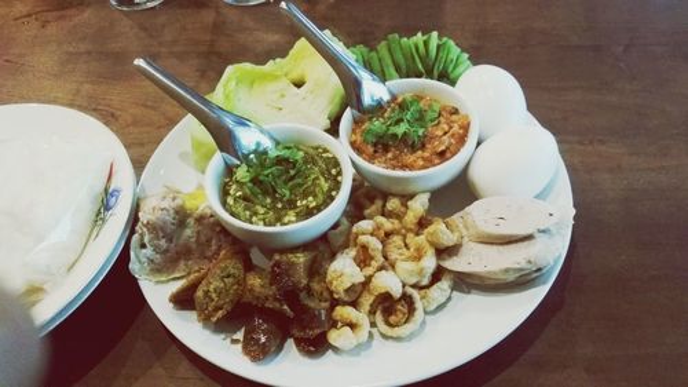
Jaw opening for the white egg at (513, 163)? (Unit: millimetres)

44 mm.

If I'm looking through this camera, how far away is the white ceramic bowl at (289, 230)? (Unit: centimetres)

70.1 cm.

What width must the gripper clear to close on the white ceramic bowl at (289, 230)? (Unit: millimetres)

88 mm.

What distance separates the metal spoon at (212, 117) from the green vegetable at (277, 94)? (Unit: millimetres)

108 mm.

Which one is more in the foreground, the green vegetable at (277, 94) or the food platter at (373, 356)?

The food platter.

